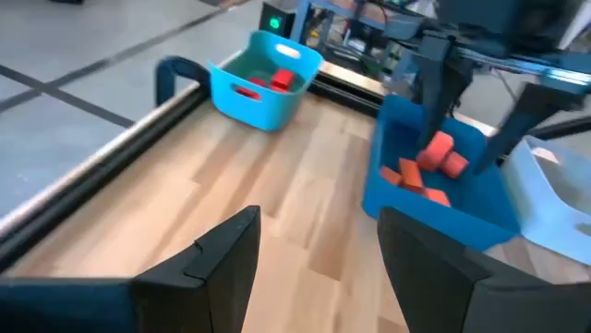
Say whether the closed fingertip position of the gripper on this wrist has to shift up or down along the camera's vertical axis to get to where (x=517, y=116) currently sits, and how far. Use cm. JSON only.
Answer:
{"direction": "up", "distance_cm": 6.3}

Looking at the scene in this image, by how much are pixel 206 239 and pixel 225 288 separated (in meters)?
0.015

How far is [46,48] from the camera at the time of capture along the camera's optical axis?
203.3cm

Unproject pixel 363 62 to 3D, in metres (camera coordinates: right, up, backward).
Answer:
(0.559, 0.905, -2.530)

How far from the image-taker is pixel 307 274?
0.314 m

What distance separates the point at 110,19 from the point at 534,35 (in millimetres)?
3214

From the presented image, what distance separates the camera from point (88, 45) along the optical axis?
2198mm

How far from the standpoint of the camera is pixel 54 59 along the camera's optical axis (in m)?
1.971

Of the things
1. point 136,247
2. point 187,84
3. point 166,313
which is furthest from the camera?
point 187,84

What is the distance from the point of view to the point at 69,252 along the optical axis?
0.268m

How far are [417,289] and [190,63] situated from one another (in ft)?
1.631

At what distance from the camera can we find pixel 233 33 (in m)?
3.035

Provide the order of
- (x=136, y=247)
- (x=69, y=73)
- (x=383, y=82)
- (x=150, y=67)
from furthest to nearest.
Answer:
1. (x=150, y=67)
2. (x=69, y=73)
3. (x=383, y=82)
4. (x=136, y=247)

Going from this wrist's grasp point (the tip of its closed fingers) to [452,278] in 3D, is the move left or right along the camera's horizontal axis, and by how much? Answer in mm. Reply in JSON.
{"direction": "right", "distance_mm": 24}

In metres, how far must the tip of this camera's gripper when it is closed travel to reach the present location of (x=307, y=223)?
0.258

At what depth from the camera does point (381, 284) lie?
0.328m

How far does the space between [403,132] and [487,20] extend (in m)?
0.348

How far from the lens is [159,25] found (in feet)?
9.082

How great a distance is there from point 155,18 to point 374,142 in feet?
10.322

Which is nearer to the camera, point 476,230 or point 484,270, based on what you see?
point 484,270

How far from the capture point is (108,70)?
2034mm

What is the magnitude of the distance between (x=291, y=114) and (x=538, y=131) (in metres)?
0.457

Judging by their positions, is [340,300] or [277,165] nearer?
[340,300]

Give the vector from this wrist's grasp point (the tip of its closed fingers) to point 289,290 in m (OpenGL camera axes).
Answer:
(-0.018, -0.101, -0.186)

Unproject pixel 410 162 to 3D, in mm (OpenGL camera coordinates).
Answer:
(185, 11, -488)

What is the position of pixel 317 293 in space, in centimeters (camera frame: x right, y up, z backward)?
(2.0, -12.5, -30.1)

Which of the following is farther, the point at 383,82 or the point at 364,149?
the point at 383,82
